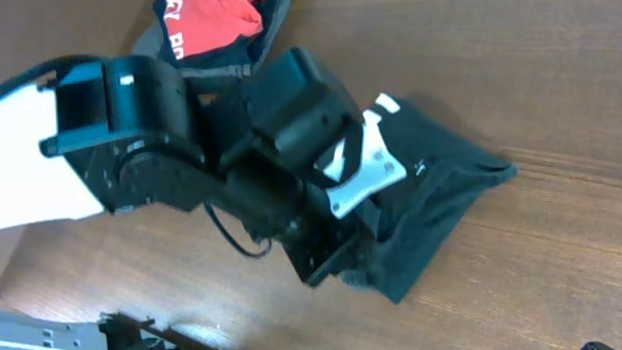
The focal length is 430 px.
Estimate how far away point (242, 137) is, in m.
0.27
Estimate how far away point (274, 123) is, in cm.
26.5
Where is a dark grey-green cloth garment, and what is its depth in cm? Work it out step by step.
Pixel: (411, 214)
Edges: (356, 285), (448, 131)
Span in the image = √((448 − 356)² + (285 − 131)²) = 179 px
Real span ≈ 21.5 cm
Depth = focal length × real span / span in the image = 430 × 21.5 / 179 = 51.6 cm
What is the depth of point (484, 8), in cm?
61.8
